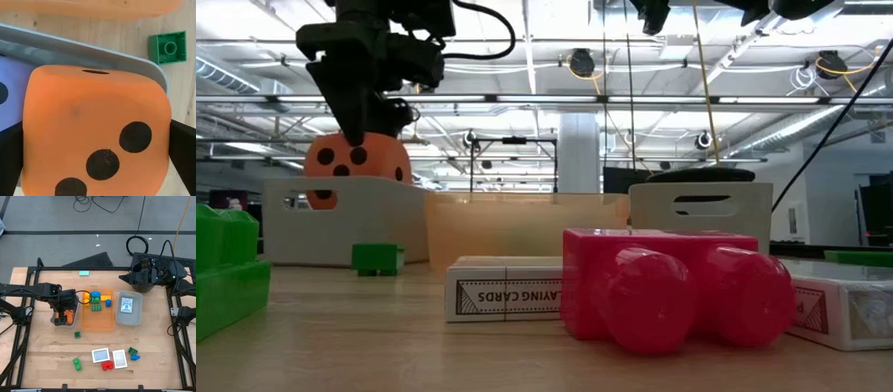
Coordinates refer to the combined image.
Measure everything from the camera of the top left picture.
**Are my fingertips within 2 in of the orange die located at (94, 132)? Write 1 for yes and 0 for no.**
1

